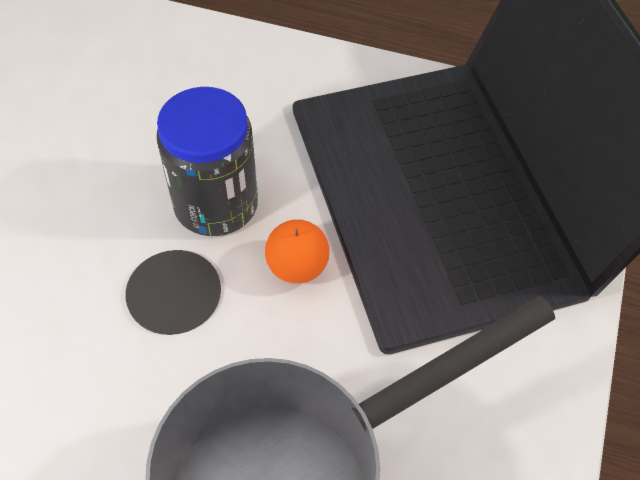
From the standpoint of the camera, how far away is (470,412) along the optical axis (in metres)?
0.71

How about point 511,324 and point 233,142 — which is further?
point 233,142

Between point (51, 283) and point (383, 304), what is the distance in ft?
1.04

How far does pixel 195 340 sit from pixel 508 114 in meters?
0.40

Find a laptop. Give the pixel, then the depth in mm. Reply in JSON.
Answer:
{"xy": [488, 173], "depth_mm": 840}

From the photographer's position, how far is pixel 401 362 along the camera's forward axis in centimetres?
73.9

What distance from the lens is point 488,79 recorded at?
88.8cm

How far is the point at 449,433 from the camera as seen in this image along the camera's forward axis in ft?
2.31

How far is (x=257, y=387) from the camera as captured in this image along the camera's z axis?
2.211 feet

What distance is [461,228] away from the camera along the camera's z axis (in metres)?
0.80

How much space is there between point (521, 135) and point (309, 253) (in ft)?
0.88

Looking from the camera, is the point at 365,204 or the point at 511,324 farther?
the point at 365,204

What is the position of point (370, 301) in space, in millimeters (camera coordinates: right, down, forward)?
(47, 57, 759)

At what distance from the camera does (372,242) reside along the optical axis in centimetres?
79.4

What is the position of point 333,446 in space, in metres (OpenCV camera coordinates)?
(0.011, 0.176, 0.692)

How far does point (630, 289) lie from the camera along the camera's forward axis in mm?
1653

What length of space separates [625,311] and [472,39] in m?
0.80

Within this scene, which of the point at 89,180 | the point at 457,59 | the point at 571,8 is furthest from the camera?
the point at 457,59
